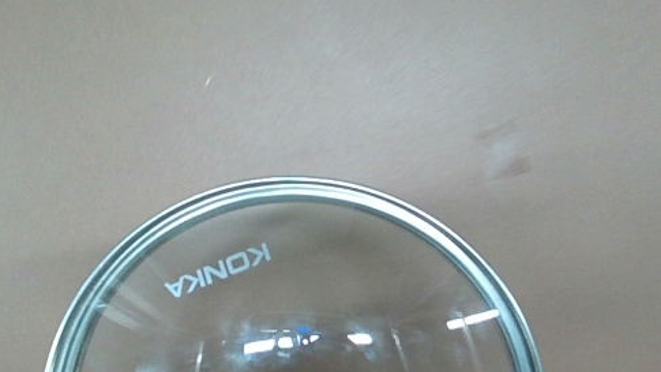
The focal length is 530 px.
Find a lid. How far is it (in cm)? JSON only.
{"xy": [267, 281], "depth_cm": 27.5}
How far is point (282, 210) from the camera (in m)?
0.263
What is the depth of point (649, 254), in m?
0.297
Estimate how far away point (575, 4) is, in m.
0.277
